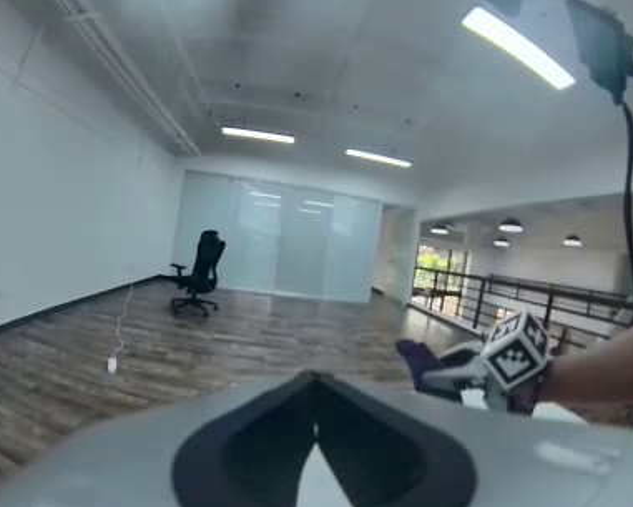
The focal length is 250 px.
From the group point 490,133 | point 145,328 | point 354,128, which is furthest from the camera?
point 354,128

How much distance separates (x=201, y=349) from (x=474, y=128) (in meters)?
5.19

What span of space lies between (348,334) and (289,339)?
83.3cm

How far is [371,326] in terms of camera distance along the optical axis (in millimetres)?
3588

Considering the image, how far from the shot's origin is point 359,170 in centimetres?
504.9

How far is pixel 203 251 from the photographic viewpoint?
2.90 meters

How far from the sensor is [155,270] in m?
4.09

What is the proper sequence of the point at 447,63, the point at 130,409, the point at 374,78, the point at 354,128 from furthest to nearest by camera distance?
the point at 354,128 > the point at 374,78 > the point at 447,63 > the point at 130,409

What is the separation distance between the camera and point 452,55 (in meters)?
2.39

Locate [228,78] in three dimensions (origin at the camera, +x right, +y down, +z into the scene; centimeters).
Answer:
(-138.6, -279.4, 339.8)

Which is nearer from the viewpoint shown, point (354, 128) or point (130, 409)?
point (130, 409)

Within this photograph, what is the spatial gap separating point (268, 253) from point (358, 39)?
378.2cm

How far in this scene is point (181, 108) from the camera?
3.70 m

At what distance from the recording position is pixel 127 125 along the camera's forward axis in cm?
273.1

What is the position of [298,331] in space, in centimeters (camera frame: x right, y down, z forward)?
(-22.2, 96.2, 299.5)

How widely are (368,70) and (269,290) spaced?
4085mm

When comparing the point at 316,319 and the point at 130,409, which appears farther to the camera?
the point at 316,319

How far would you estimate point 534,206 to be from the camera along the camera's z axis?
2.90 m

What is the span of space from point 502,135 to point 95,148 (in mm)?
5817

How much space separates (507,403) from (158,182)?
16.115 ft

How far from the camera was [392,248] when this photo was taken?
5645mm

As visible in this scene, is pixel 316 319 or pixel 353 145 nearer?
pixel 316 319

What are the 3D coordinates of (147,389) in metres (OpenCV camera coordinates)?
(-1.120, 0.909, 1.346)
